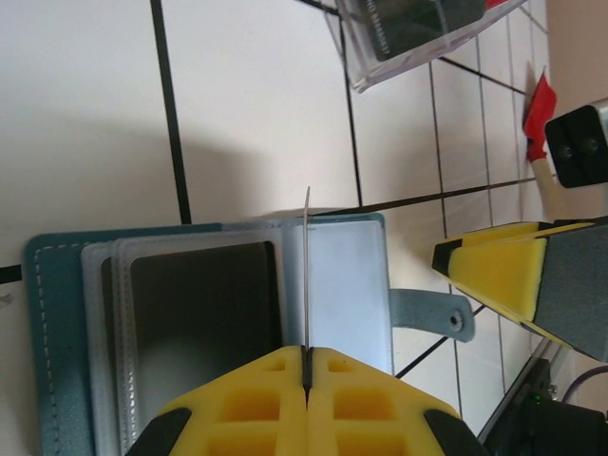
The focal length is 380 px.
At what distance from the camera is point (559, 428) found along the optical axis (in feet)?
1.12

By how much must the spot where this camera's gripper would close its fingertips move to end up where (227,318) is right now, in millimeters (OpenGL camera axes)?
(-26, 5, -31)

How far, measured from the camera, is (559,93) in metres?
0.56

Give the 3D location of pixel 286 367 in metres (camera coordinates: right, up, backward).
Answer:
(-0.003, -0.029, -0.080)

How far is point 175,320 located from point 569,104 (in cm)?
66.4

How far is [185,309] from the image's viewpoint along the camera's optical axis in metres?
0.11

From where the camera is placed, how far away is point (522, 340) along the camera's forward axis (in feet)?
1.32

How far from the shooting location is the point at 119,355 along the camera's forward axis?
0.10 m

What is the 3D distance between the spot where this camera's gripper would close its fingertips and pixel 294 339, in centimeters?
4.7

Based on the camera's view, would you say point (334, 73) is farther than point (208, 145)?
Yes

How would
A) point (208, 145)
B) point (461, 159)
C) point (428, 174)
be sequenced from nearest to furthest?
1. point (208, 145)
2. point (428, 174)
3. point (461, 159)

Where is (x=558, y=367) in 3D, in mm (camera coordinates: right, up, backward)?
(343, -184, -499)

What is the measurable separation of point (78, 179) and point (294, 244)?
0.07 meters

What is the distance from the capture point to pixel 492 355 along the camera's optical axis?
13.21 inches

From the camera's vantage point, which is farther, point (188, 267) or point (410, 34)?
point (410, 34)

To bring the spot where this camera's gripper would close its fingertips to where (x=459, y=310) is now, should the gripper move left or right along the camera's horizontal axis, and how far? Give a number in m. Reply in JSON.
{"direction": "right", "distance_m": 0.071}

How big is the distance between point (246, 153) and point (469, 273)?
115mm

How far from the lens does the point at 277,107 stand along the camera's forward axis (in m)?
0.16

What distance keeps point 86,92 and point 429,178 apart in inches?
8.31

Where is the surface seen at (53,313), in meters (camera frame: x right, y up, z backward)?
(-0.063, -0.021, -0.094)

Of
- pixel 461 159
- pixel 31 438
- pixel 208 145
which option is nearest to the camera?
pixel 31 438

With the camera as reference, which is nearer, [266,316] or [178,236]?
[178,236]

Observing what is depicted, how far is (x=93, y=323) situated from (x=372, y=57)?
17.7 centimetres

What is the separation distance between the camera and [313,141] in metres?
0.17

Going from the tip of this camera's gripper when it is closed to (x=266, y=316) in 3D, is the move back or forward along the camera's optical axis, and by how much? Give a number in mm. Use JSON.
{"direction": "forward", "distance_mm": 42}

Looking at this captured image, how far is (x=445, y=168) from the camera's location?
0.27 meters

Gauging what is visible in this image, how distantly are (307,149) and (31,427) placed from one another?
134 millimetres
